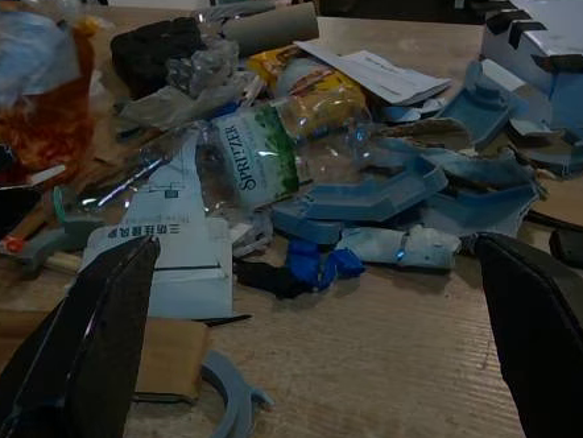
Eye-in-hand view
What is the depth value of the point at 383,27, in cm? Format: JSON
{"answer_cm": 59.7}

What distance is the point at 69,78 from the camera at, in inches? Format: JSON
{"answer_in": 14.2}

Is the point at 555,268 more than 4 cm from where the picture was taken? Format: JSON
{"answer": true}

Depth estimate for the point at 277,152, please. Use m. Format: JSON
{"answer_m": 0.313}

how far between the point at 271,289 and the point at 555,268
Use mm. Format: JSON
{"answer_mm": 201}

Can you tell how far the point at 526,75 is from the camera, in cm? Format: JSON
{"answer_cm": 41.1}

